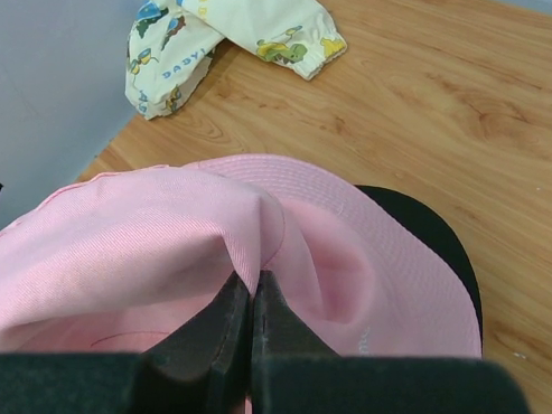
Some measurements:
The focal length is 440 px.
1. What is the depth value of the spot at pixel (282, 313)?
The z-distance from the camera to the spot at pixel (282, 313) is 10.2 centimetres.
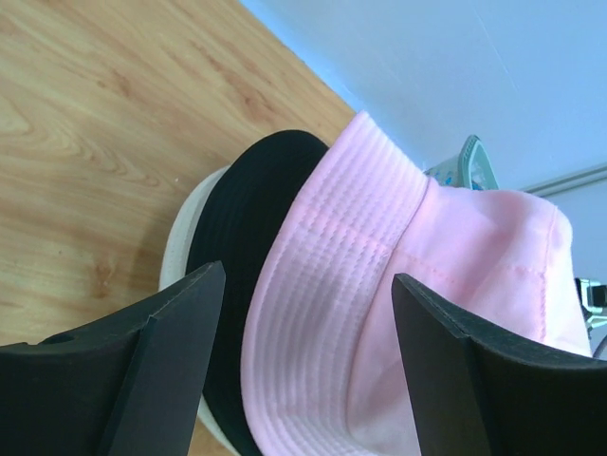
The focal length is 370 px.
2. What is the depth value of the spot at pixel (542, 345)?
The z-distance from the camera to the spot at pixel (542, 345) is 8.1 centimetres.
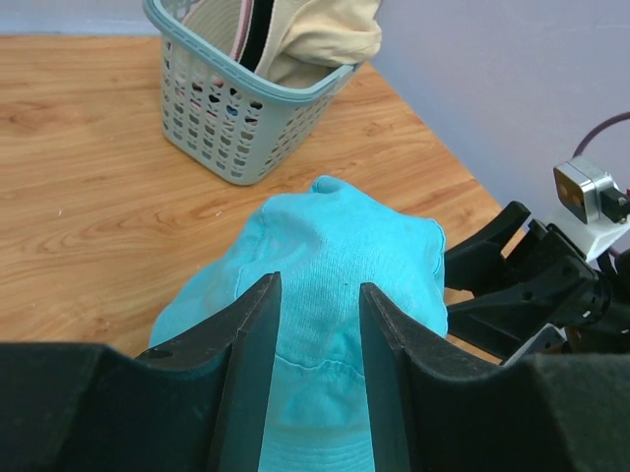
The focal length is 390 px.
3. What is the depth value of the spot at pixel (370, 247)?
The z-distance from the camera to the spot at pixel (370, 247) is 19.2 centimetres.
